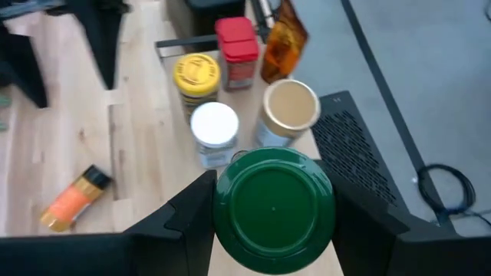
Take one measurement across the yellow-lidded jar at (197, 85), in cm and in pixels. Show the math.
Real size ≈ 4.3 cm
Opposite edges: (180, 91), (219, 78)
Size in pixels = √((219 − 180)² + (91 − 78)²) = 41 px
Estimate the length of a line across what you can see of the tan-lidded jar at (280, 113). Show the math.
Real size ≈ 5.8 cm
Opposite edges: (260, 109), (316, 121)
Size in pixels = √((316 − 260)² + (121 − 109)²) = 57 px
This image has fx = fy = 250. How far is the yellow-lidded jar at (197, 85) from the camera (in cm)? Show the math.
Distance from the camera = focal length × real size / size in pixels = 250 × 4.3 / 41 = 26.2 cm
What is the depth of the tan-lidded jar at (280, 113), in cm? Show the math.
Distance from the camera = focal length × real size / size in pixels = 250 × 5.8 / 57 = 25.4 cm
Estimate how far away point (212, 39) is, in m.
0.383
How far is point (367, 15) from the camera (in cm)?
170.5
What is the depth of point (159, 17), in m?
0.596
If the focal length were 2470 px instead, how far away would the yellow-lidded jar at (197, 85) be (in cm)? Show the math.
Distance from the camera = focal length × real size / size in pixels = 2470 × 4.3 / 41 = 259.0 cm
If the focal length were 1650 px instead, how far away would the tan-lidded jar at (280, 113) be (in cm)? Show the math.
Distance from the camera = focal length × real size / size in pixels = 1650 × 5.8 / 57 = 167.9 cm
